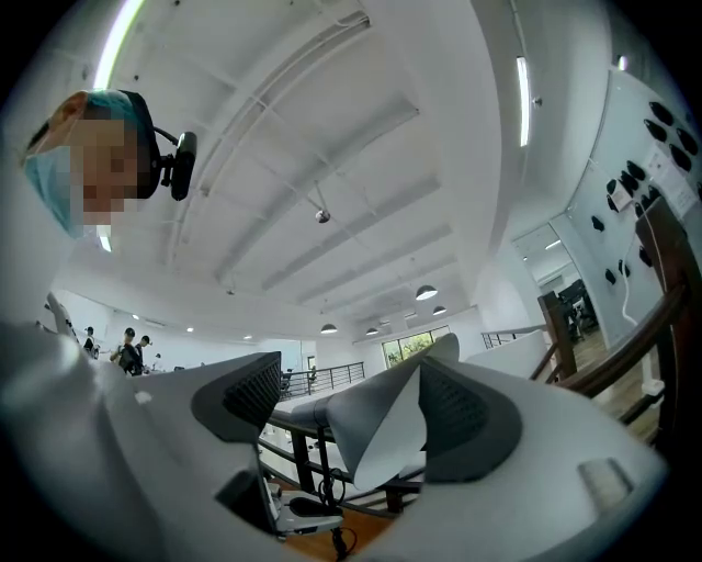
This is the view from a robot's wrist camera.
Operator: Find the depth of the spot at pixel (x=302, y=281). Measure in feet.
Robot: 16.2 feet
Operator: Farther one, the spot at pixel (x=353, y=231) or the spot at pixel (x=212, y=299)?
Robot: the spot at pixel (x=212, y=299)
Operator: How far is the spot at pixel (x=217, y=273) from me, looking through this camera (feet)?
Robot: 13.1 feet
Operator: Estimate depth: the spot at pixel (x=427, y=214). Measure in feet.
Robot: 11.0 feet
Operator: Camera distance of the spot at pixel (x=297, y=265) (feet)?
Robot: 13.7 feet
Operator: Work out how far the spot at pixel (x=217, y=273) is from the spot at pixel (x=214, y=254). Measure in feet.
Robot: 3.1 feet
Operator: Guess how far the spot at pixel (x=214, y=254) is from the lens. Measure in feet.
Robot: 11.0 feet
